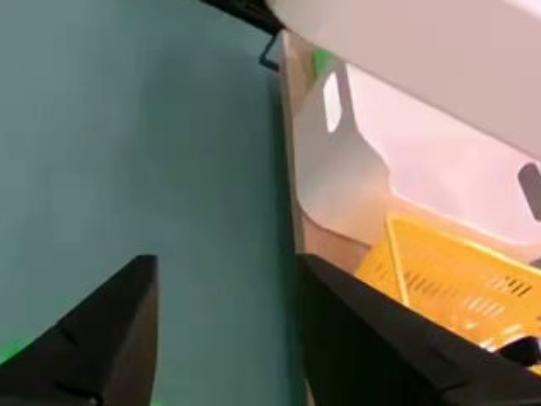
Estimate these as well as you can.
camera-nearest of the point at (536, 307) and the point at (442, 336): the point at (442, 336)
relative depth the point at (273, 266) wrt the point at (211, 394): 8.6 cm
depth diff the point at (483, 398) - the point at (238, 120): -43.1 cm
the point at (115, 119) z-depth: 41.8 cm
